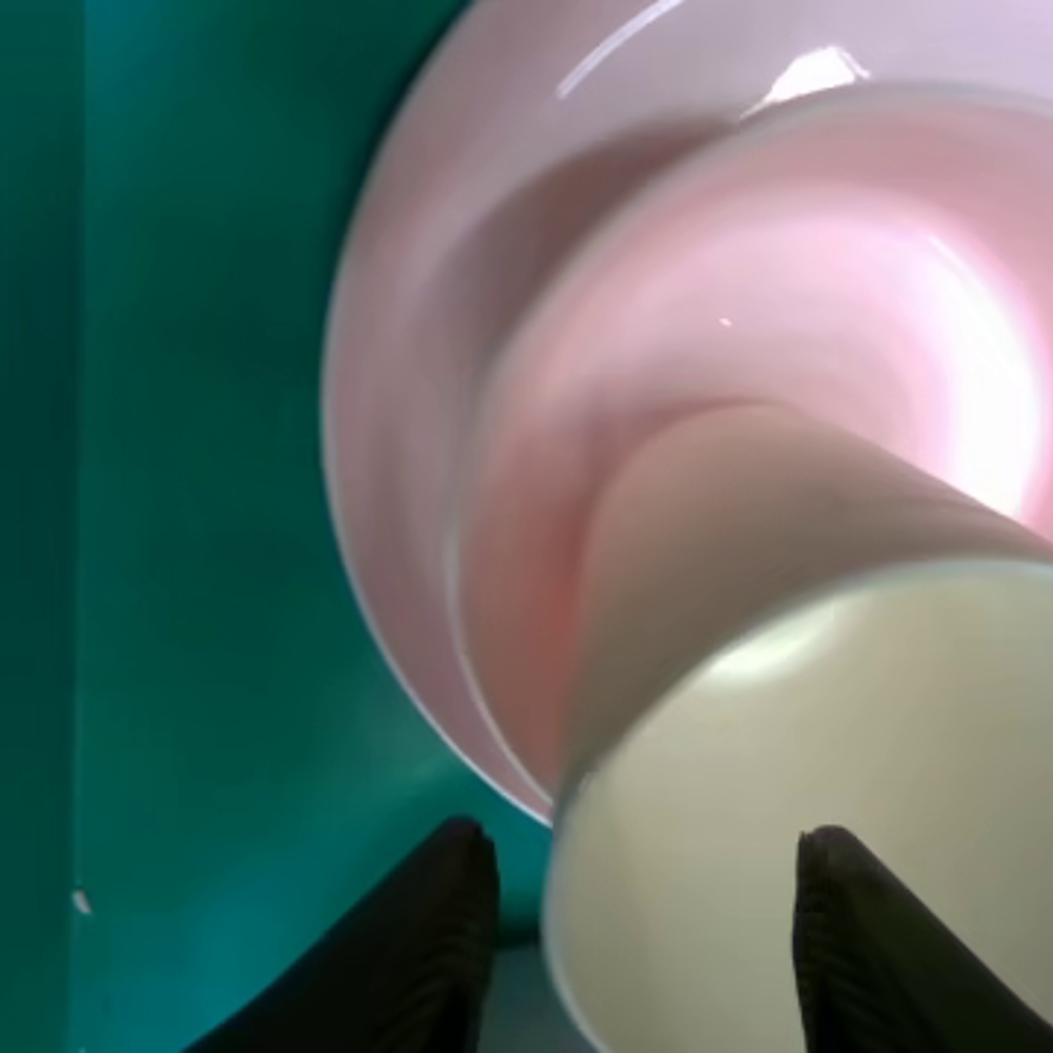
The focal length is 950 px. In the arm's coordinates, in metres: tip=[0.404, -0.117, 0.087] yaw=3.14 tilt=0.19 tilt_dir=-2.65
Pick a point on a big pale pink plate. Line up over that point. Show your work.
Big pale pink plate: pixel (577, 89)
Spot straight below the gripper: (570, 567)
Gap right in the picture ≈ 0.003 m
Gap up in the picture ≈ 0.077 m
Picture right, in the arm's axes = (cos(yaw), sin(yaw)) = (cos(3.14), sin(3.14)) = (-1.000, 0.002)
Picture up, in the arm's axes = (-sin(yaw), cos(yaw)) = (-0.002, -1.000)
Move = gap right × picture right + gap up × picture up = 0.003 × (-1.000, 0.002) + 0.077 × (-0.002, -1.000) = (-0.003, -0.077) m
Goal = tip + move = (0.404, -0.117) + (-0.003, -0.077) = (0.401, -0.194) m
Distance to move = √((-0.003)² + (-0.077)²) = 0.077 m
Already lined up (within 0.02 m)? 0.077 ≥ 0.02, so no
